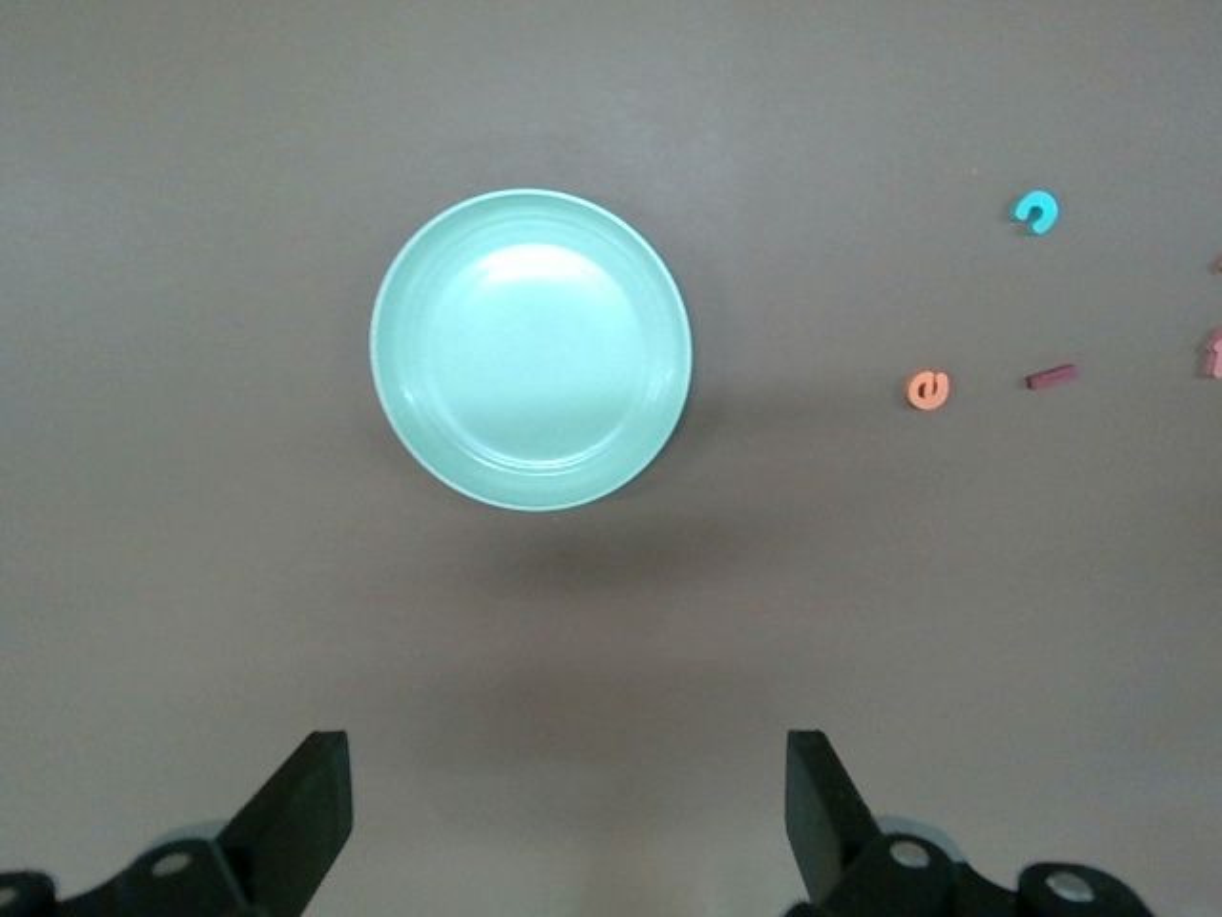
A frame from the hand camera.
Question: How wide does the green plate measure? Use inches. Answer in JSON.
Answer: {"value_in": 7.7}

